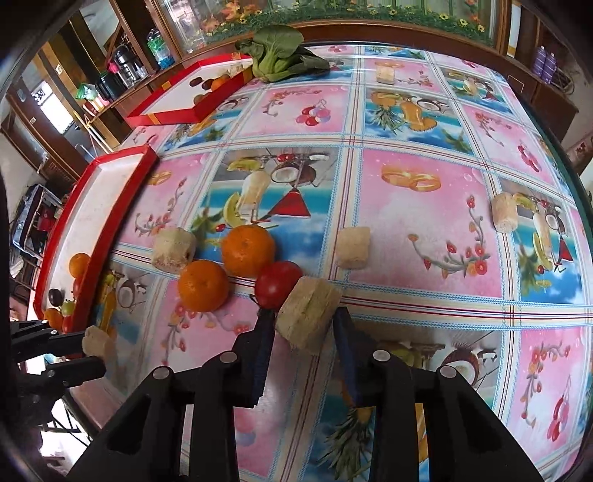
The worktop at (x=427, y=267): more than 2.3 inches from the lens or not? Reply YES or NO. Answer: YES
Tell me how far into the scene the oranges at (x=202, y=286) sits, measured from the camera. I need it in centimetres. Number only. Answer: 13.5
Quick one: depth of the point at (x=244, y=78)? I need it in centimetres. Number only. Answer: 30.1
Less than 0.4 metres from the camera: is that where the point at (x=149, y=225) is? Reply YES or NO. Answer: YES
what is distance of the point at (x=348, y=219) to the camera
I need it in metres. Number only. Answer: 0.166
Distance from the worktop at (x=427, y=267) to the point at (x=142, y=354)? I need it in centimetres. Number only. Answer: 24.0
